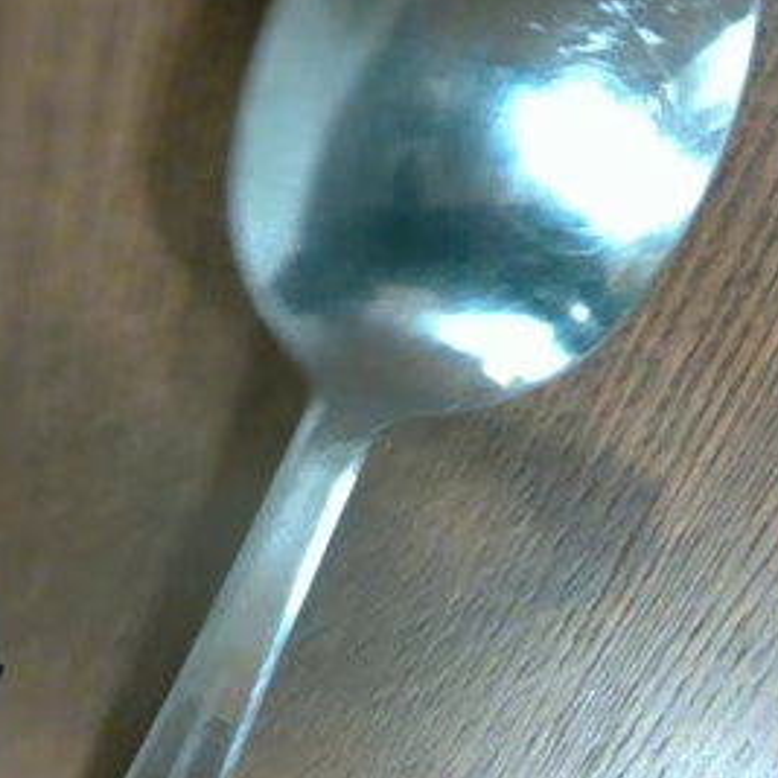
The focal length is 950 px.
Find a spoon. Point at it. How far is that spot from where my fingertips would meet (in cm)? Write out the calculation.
Where the fingertips would meet: at (382, 623), depth ≈ 9.5 cm
Spoon: at (493, 88), depth ≈ 8.2 cm
Ahead = object depth - fingertip depth = 8.2 - 9.5 = -1.3 cm
Right of the fingertips ≈ 1.0 cm
Down from the fingertips ≈ -5.1 cm
Distance = sqrt(ahead^2 + right^2 + down^2) = sqrt((-1.3)^2 + 1.0^2 + (-5.1)^2) = 5.4 cm
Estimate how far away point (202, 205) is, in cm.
10.5
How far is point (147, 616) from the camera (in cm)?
13.2
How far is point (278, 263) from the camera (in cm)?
8.9
